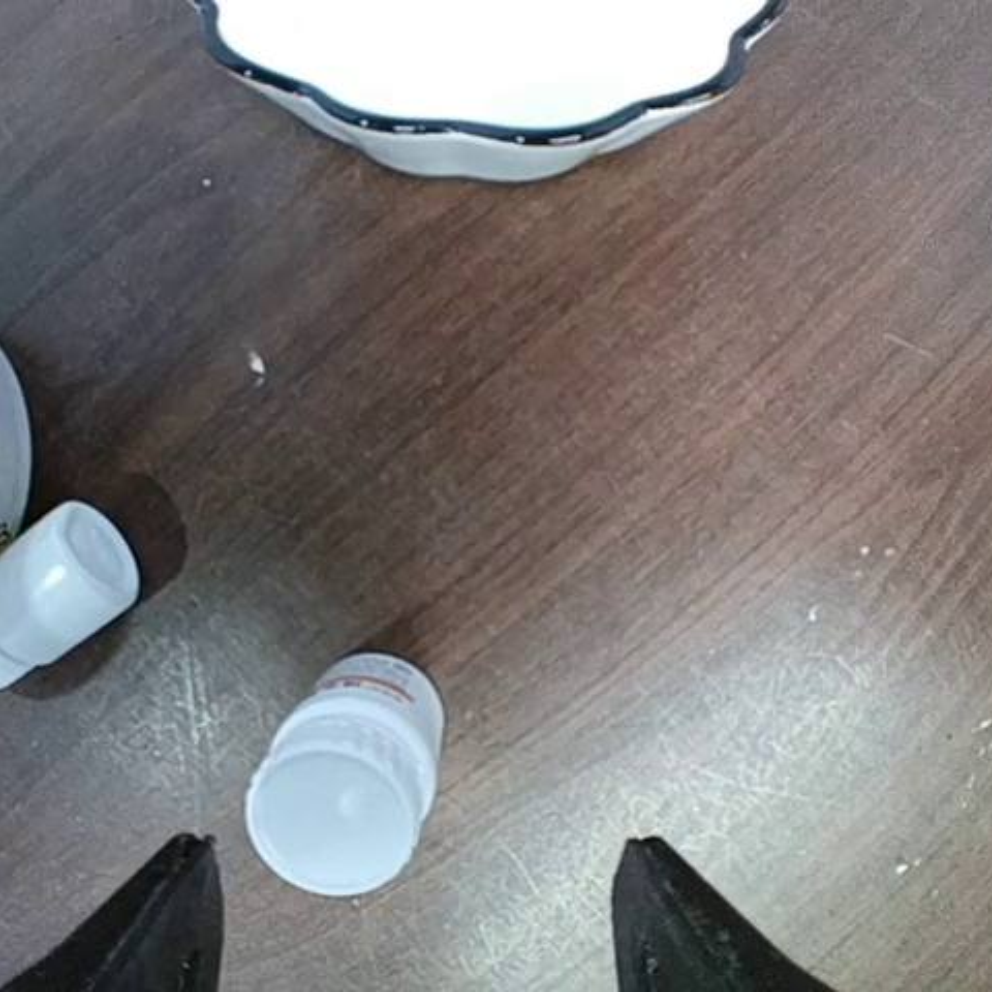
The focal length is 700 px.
- Nudging the cap near x=69, y=577 sideways with fingers on its right side in the camera's view: away from the gripper or toward the gripper?
- Away from the gripper
- In a left-right mirrored copy of this photo, which side shows the cap near x=69, y=577, right or left?
- Right
